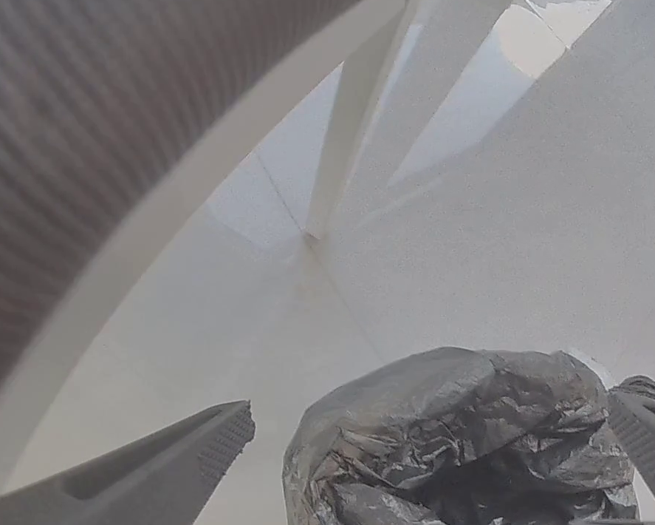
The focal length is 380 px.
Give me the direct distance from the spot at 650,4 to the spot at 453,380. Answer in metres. 1.783 metres
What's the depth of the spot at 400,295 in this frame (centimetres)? 50.0 centimetres
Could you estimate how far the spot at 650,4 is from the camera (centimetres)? 96.0 centimetres
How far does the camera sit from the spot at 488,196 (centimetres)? 56.3 centimetres
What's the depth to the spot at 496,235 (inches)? 21.5 inches
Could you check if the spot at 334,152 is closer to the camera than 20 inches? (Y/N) Y
